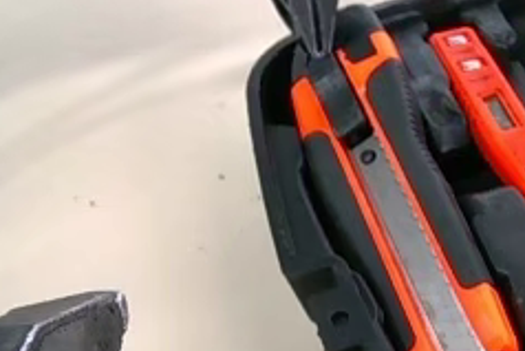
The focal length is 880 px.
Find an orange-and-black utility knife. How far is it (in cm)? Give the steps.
Pixel: (378, 184)
Edge pixels: (351, 259), (459, 214)
Size in the image = sqrt((459 - 351)^2 + (259 - 214)^2) = 117 px
Actual size: about 3.2 cm
Distance from the camera = focal length * actual size / size in the image = 880 * 3.2 / 117 = 24.1 cm
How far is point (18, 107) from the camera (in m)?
0.34
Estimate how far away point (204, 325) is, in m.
0.27
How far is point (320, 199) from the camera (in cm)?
25.8
